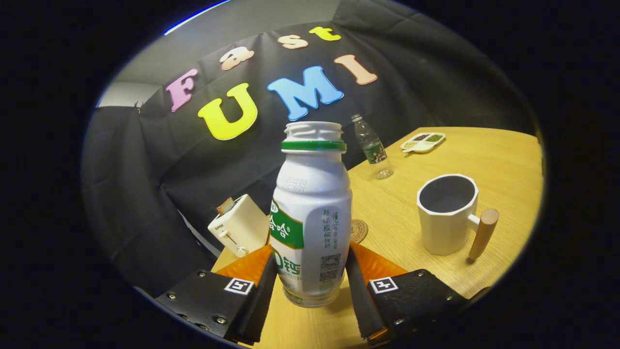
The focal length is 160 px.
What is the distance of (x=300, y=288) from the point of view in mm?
91

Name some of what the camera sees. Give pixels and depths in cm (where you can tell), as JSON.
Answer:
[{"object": "coaster", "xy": [359, 230], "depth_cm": 28.6}, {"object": "uncapped bottle", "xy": [311, 213], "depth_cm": 7.9}, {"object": "cup", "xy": [448, 216]}]

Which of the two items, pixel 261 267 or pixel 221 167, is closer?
pixel 261 267

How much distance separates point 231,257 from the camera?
0.396 metres

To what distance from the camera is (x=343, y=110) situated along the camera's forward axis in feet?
2.385

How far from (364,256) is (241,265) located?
3.64 inches

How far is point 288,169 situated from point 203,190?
2.635 ft

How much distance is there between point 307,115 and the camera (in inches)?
28.08

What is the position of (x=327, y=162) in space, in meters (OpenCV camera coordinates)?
(0.007, -0.009, 0.085)

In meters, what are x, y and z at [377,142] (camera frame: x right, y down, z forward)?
(0.169, -0.105, 0.390)

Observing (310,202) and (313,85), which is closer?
(310,202)

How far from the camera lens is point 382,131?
765mm

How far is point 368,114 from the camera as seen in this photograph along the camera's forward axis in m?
0.743

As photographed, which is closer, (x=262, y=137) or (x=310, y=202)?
(x=310, y=202)

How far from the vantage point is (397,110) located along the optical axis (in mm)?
758

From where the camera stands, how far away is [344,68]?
0.692 metres

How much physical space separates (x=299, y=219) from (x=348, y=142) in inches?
28.70

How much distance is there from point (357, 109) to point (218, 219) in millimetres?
817
